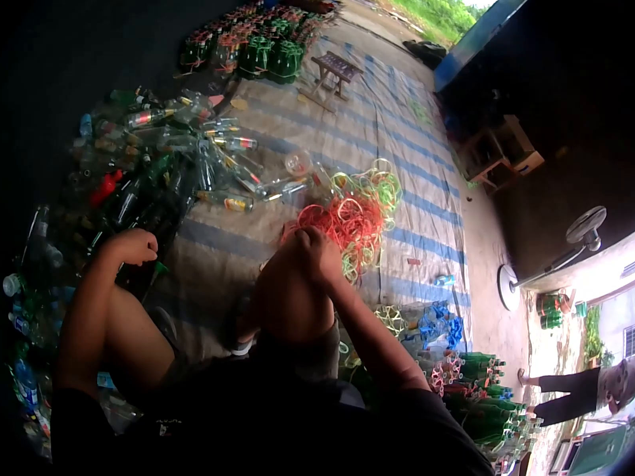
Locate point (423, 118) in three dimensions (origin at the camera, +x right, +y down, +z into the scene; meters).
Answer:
(0.993, -1.124, 1.940)

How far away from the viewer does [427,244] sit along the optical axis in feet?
4.35

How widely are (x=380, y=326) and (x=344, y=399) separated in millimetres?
190

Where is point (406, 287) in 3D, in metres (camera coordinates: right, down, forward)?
(0.444, 0.251, 1.160)

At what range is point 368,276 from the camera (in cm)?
109.5

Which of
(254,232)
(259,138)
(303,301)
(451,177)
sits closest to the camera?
(303,301)

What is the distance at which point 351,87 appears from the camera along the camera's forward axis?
1.71 metres

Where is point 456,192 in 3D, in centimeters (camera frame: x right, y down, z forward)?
(108.0, -34.6, 166.4)

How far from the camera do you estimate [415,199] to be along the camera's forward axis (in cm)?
144.6

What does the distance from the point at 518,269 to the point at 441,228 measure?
3.631 ft

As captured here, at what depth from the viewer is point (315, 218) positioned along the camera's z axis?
3.517ft

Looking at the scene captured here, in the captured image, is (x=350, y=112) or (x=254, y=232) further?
(x=350, y=112)

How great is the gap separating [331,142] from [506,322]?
6.101 ft

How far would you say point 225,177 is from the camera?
1013 millimetres

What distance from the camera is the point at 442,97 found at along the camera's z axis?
2310 mm

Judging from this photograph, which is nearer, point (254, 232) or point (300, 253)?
point (300, 253)

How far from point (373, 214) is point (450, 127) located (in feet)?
6.14

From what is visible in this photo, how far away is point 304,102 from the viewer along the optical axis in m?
1.40

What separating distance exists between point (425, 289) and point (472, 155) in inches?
63.14

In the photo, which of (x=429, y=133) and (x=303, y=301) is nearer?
(x=303, y=301)

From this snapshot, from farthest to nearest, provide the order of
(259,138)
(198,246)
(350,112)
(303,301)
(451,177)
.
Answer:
1. (451,177)
2. (350,112)
3. (259,138)
4. (198,246)
5. (303,301)

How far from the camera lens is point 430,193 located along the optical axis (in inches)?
59.84

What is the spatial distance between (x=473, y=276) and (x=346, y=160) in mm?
1152
